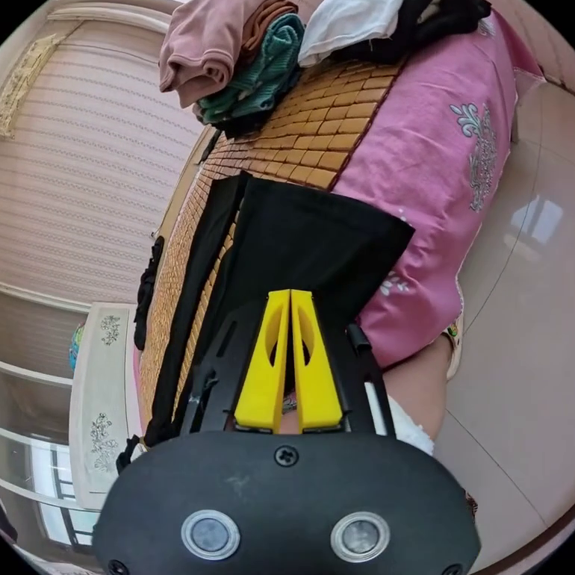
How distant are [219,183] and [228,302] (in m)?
0.305

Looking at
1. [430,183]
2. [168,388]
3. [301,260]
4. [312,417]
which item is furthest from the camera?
[168,388]

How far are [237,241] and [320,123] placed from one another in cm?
17.8

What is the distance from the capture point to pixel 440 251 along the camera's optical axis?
0.147 m

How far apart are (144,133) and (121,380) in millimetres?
1762

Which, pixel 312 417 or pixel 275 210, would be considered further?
pixel 275 210

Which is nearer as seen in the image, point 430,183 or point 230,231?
point 430,183

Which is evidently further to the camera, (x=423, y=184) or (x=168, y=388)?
(x=168, y=388)

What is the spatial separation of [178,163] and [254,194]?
62.58 inches

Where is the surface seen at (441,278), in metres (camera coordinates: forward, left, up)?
(0.172, -0.150, 0.010)

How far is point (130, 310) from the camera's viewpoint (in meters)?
1.604

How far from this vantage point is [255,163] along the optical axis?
30.9cm

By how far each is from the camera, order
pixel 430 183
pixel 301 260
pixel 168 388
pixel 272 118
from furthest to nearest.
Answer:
pixel 168 388 → pixel 272 118 → pixel 301 260 → pixel 430 183

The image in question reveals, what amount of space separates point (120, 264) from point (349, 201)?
78.63 inches

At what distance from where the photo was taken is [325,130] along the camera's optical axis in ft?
0.634

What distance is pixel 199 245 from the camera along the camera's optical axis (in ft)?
1.384

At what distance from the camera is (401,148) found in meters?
0.128

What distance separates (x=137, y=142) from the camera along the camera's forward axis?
1077 mm

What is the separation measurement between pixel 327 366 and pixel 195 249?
1.478 feet

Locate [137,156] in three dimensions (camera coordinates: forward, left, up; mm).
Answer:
(1136, 1116, 978)

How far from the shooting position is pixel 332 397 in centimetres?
6.3

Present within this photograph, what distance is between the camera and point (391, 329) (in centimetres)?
16.7

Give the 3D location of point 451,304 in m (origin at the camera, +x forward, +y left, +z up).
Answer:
(0.209, -0.200, -0.020)
